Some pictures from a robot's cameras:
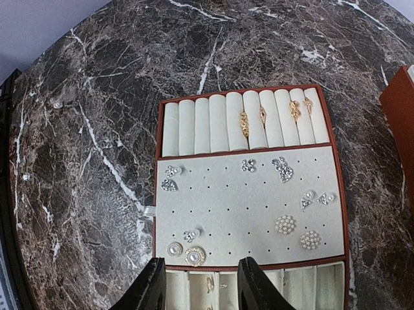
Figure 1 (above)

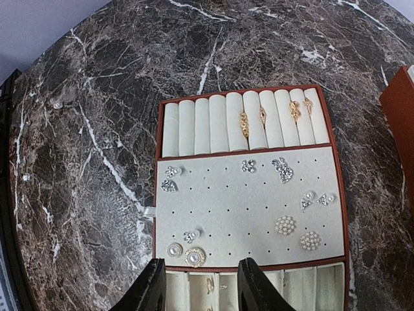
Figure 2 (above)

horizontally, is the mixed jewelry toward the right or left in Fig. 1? right
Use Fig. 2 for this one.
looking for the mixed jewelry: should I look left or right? right
